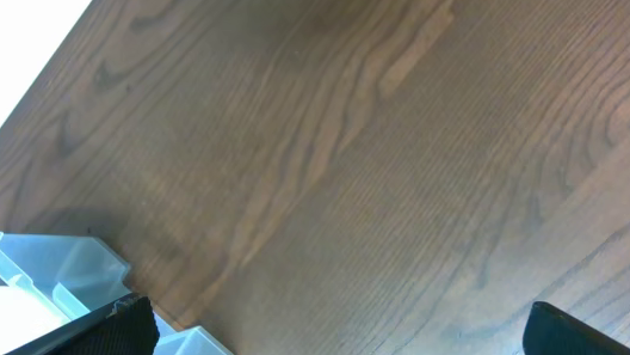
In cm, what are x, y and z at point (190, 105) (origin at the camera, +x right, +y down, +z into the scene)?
(-13.4, -7.7, 42.8)

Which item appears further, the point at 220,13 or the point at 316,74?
the point at 220,13

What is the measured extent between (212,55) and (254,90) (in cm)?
6.4

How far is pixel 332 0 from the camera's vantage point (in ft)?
1.286

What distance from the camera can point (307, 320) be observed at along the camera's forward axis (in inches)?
14.80

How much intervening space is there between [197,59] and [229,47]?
0.039m

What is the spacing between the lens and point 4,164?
1.621ft

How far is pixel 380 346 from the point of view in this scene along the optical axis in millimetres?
355

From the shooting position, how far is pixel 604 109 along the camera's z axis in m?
0.318

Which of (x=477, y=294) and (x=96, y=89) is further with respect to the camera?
(x=96, y=89)

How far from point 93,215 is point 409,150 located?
361mm

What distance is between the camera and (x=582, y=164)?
32.0 cm

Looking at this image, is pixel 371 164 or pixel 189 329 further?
pixel 189 329

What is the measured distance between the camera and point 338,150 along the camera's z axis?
1.246 feet

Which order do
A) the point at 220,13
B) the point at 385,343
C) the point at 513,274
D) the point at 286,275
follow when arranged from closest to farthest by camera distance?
the point at 513,274, the point at 385,343, the point at 286,275, the point at 220,13

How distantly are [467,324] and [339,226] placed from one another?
0.145 m

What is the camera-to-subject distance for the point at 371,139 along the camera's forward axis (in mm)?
371

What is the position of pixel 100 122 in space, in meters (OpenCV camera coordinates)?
(-0.246, -0.063, 0.459)

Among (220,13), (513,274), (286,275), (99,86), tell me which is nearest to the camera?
(513,274)

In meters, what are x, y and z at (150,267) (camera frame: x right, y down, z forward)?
(-0.178, 0.098, 0.428)

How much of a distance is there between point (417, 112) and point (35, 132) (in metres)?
0.452

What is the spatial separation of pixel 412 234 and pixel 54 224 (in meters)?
0.413

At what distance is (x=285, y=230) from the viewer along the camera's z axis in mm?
388
